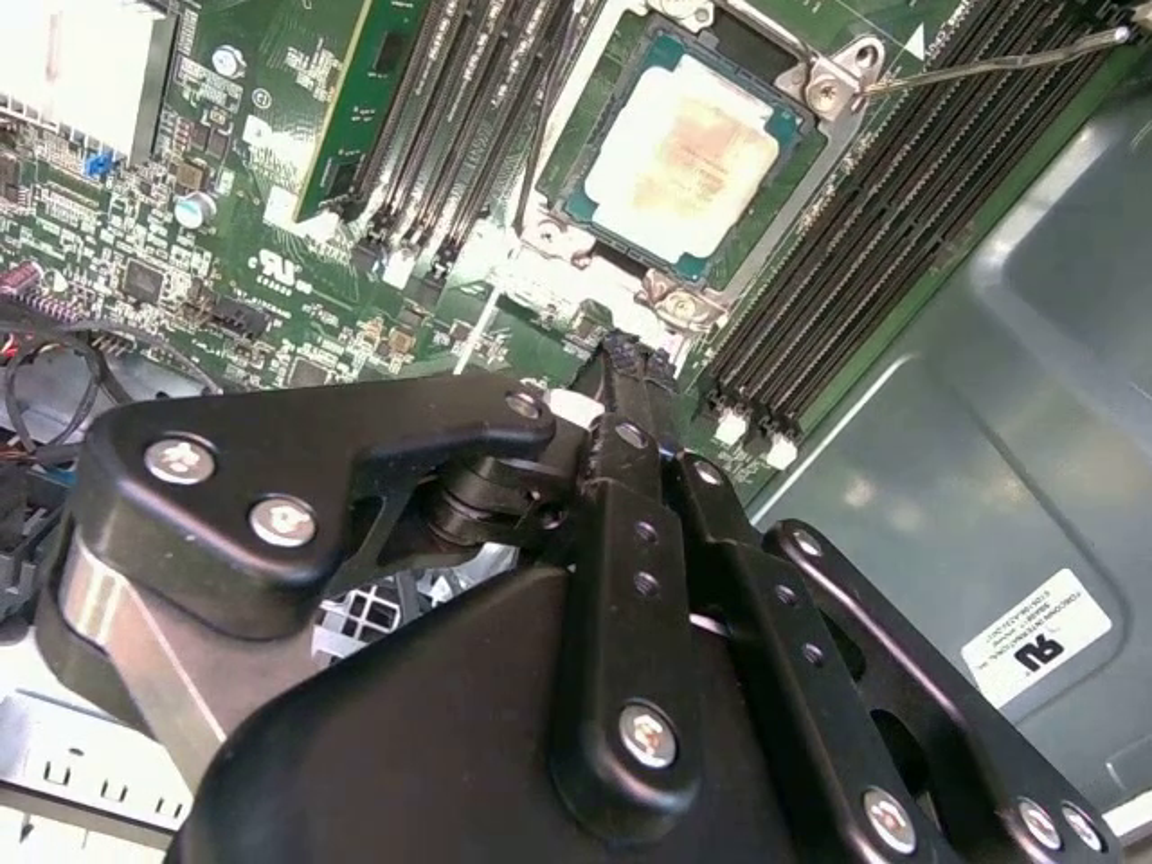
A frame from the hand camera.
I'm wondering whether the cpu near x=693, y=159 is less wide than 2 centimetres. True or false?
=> False
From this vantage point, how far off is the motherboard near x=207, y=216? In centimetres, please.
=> Approx. 21.3 centimetres
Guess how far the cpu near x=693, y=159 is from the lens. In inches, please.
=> Approx. 7.6 inches
